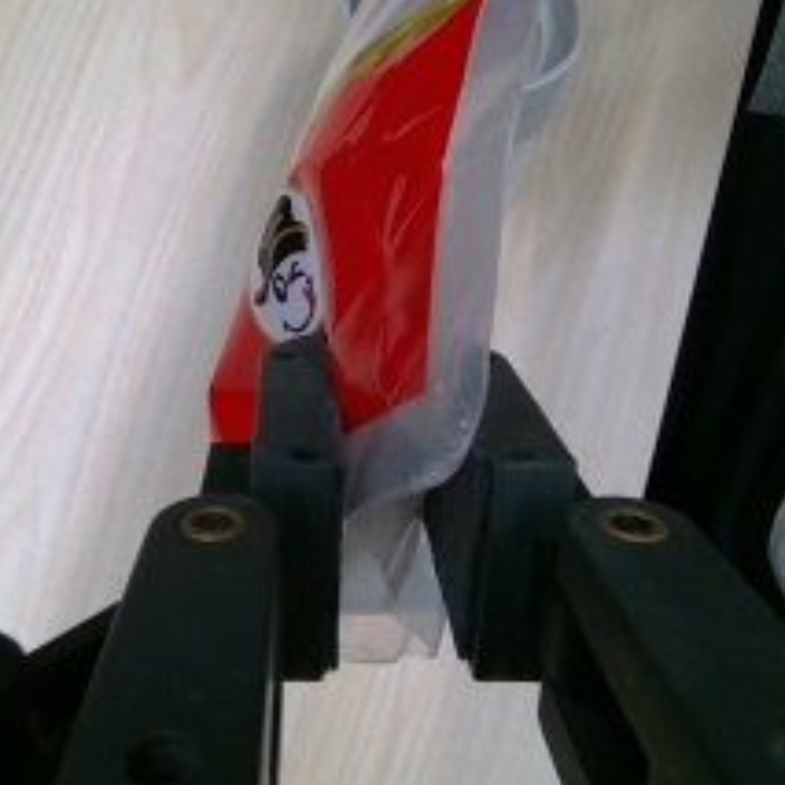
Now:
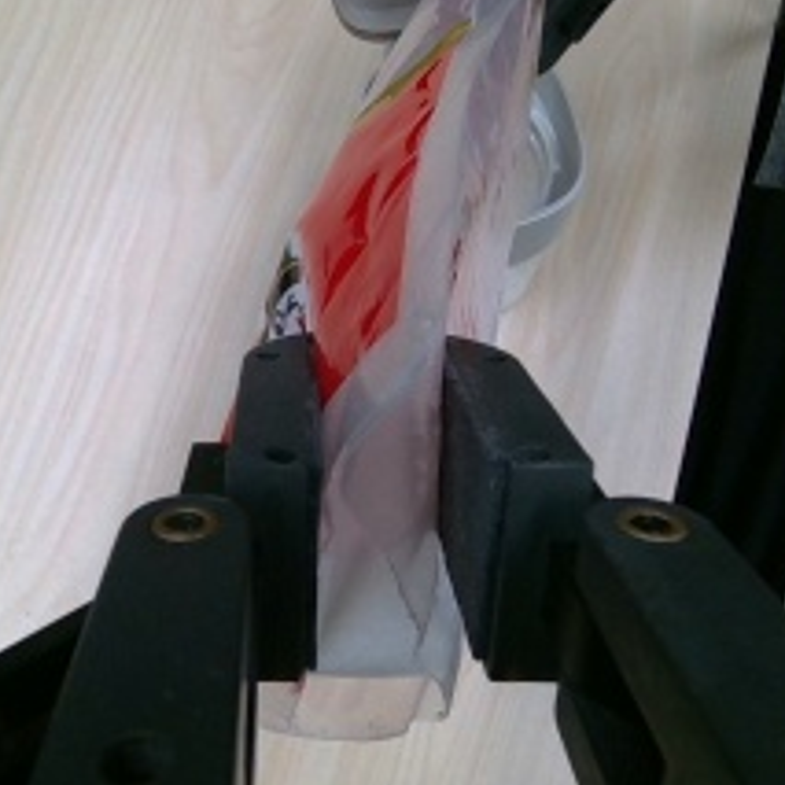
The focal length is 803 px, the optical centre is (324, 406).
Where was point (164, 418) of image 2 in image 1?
[131, 323]
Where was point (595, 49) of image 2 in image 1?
out of view
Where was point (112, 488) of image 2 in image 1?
[75, 395]
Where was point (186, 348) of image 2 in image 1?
[156, 251]
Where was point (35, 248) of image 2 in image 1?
out of view
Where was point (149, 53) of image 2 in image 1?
out of view
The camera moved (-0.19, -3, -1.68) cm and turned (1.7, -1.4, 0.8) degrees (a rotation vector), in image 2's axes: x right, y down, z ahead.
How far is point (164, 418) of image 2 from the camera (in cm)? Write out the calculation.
Match in image 1: (131, 323)
Lens distortion: small
With the camera's turn undone = (131, 323) rotated by (-1.7, 1.4, -0.8) degrees = (151, 350)
Shift in y = 350 − 418 = -68 px
Pixels from centre = 350 − 406 = -56 px
Depth = (focal length × move down − pixels from centre × move ahead) / shift = (803 × (-3) − (-56) × (-1.68)) / (-68) = (-2409 − 94.08) / (-68) = -2503.08 / (-68) = 36.8 cm
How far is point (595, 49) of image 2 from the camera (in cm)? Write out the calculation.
Match in image 1: out of view, so can't triangulate
Estimated depth ≈ 39.8 cm
